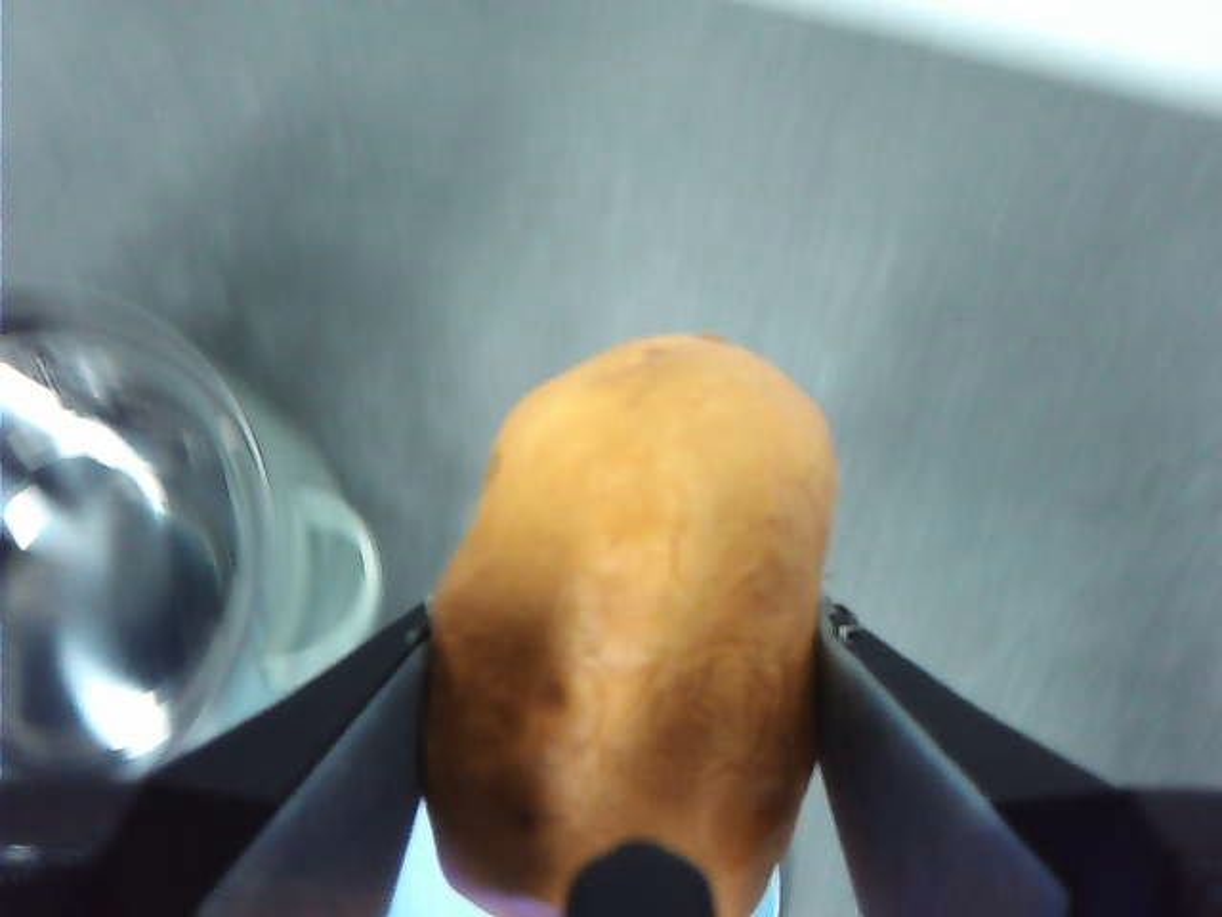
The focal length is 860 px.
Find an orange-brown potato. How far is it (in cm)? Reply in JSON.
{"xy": [631, 612], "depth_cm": 9.4}
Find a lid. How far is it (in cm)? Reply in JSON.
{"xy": [115, 554], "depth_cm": 37.2}
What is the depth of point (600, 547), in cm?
9.7
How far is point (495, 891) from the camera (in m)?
0.10
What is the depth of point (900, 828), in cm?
9.5
